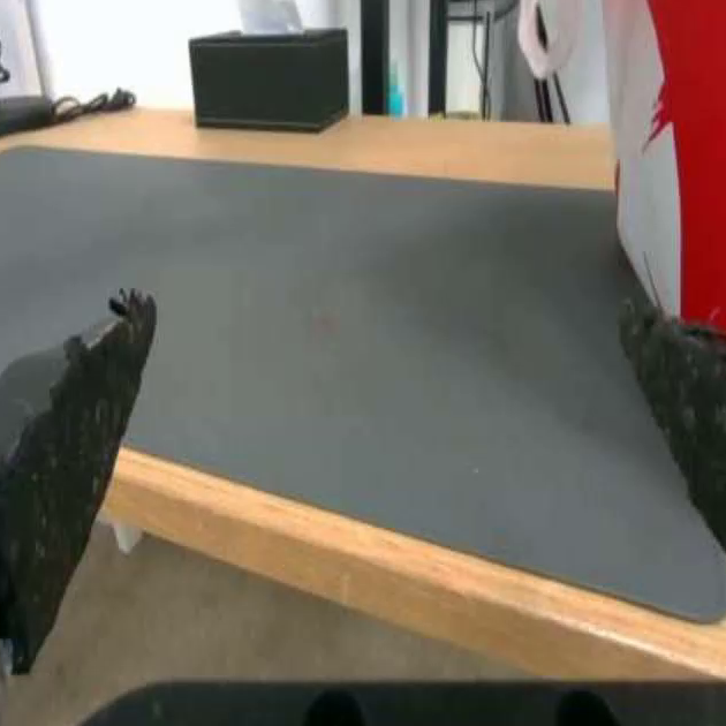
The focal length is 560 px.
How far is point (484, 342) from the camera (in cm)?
34.6
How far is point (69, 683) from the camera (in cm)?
108.7
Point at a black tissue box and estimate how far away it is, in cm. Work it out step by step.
Pixel: (277, 81)
Endpoints: (193, 84), (347, 79)
Apparent span = sqrt((347 - 193)^2 + (84 - 79)^2) = 154 px
Physical span ≈ 22.4 cm
Depth = focal length * physical span / apparent span = 560 * 22.4 / 154 = 81.5 cm
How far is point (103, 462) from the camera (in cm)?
10.3
